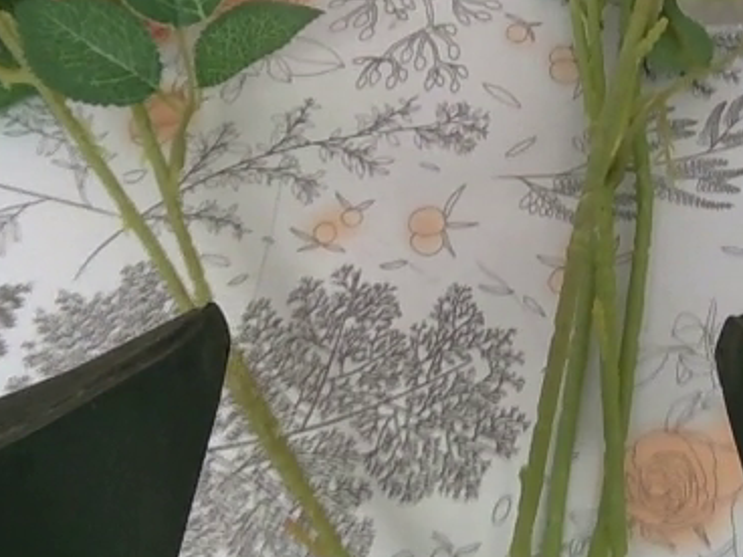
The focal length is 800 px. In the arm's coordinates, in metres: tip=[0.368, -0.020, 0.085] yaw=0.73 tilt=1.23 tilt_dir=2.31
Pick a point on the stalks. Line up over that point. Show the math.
Stalks: at (525, 535)
Where the gripper would land: (484, 395)
Offset right in the image ≈ 0.011 m
Offset up in the image ≈ -0.037 m
Image right, in the arm's axes = (cos(yaw), sin(yaw)) = (cos(0.73), sin(0.73)) = (0.745, 0.667)
Image up, in the arm's axes = (-sin(yaw), cos(yaw)) = (-0.667, 0.745)
Move = offset right × image right + offset up × image up = 0.011 × (0.745, 0.667) + (-0.037) × (-0.667, 0.745) = (0.033, -0.020) m
New position = tip + move = (0.368, -0.020) + (0.033, -0.020) = (0.401, -0.040) m
Length of the move = √(0.033² + (-0.020)²) = 0.039 m
Lined up already (within 0.02 m)? 0.039 ≥ 0.02, so no
